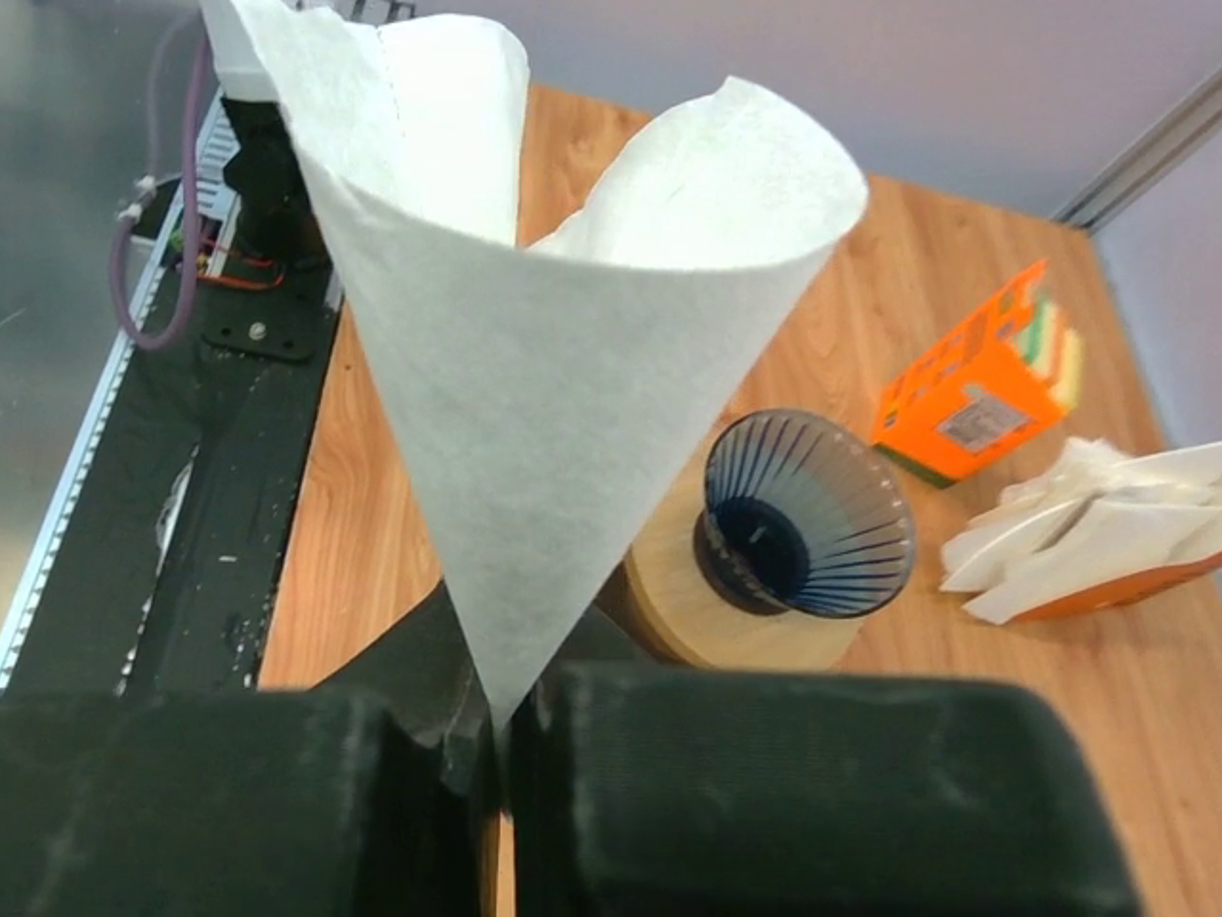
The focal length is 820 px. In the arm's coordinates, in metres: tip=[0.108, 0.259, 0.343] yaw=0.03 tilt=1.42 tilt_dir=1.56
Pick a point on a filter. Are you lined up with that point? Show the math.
Filter: at (806, 533)
Where the gripper would land if it went straight down: (325, 801)
Offset right in the image ≈ 0.201 m
Offset up in the image ≈ 0.107 m
Image right, in the arm's axes = (cos(yaw), sin(yaw)) = (cos(0.03), sin(0.03)) = (1.000, 0.030)
Image up, in the arm's axes = (-sin(yaw), cos(yaw)) = (-0.030, 1.000)
Move = offset right · image right + offset up · image up = 0.201 · (1.000, 0.030) + 0.107 · (-0.030, 1.000) = (0.198, 0.113) m
New position = tip + move = (0.108, 0.259) + (0.198, 0.113) = (0.306, 0.372) m
Length of the move = √(0.198² + 0.113²) = 0.228 m
Lined up (within 0.02 m)? 0.228 ≥ 0.02, so no
